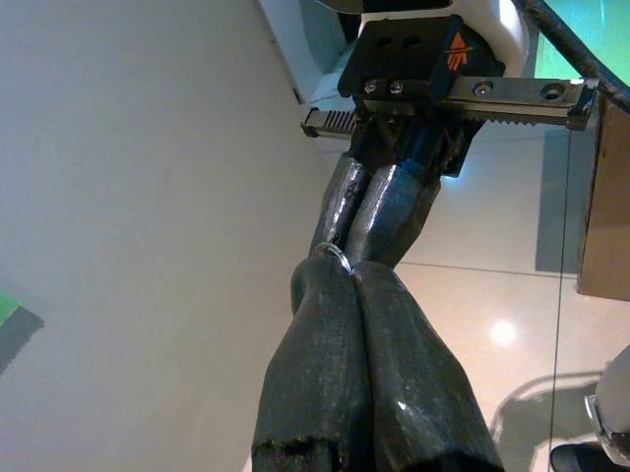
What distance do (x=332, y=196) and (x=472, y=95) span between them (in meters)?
0.055

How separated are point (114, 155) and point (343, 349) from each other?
0.549m

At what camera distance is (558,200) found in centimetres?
94.4

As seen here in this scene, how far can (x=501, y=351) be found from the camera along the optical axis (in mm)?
832

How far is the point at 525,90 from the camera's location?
4.60 inches

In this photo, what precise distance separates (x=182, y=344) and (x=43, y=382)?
20.1 centimetres

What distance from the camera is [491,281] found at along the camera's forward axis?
923 millimetres

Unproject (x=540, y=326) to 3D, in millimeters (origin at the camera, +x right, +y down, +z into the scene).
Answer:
(465, 191, 832)

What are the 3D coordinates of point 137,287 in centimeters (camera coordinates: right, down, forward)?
(-25.4, 7.3, 56.1)

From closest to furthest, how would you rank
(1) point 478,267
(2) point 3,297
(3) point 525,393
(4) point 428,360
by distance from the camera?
(4) point 428,360
(2) point 3,297
(3) point 525,393
(1) point 478,267

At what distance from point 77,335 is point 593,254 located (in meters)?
0.844

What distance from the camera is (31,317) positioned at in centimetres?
44.6

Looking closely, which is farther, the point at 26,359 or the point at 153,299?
the point at 153,299

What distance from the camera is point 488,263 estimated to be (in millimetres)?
944

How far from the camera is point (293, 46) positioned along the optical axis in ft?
2.982

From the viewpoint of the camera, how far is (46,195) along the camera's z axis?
0.456m

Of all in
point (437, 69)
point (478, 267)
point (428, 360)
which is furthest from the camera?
point (478, 267)

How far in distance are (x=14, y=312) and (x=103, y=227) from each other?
0.450ft

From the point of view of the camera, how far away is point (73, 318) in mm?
485

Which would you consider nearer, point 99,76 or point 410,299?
point 410,299

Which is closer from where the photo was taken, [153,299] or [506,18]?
[506,18]

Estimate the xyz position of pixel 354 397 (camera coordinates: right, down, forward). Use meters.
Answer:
(0.005, 0.024, 0.058)

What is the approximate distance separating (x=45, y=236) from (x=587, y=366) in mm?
919
